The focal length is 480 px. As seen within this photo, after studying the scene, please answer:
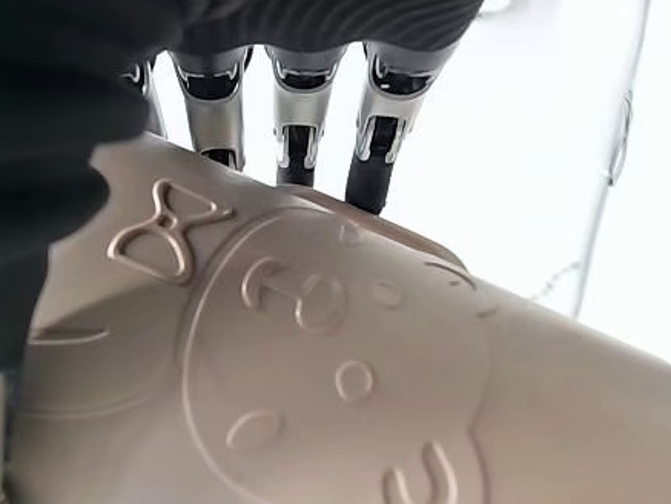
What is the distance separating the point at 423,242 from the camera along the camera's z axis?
0.389ft

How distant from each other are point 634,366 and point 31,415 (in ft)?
0.362

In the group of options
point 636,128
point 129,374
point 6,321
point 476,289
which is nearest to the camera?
point 6,321

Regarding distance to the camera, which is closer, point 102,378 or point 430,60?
point 102,378

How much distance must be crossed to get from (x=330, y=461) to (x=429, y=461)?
0.052 ft

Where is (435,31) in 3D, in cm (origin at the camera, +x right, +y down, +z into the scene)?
(1.7, -3.8, 8.7)

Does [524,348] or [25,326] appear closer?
[25,326]

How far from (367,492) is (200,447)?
0.027 meters

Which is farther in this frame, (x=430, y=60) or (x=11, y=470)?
(x=430, y=60)

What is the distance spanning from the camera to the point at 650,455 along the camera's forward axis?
90 millimetres

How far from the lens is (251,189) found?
10.3 cm

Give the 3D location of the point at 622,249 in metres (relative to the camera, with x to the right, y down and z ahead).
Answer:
(0.367, -0.003, 0.704)

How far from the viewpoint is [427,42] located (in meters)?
0.091

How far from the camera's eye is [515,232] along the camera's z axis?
2.488ft

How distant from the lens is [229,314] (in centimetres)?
8.5

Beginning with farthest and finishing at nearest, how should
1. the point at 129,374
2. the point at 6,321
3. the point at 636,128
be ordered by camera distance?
the point at 636,128, the point at 129,374, the point at 6,321

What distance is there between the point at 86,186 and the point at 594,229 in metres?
0.775

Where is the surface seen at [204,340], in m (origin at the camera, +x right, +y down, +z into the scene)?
(-0.023, 0.016, 0.081)

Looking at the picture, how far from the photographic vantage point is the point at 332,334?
0.288ft

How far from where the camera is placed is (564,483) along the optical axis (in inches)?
3.29

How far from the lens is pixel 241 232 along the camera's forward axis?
95 millimetres

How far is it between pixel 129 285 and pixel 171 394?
21 millimetres
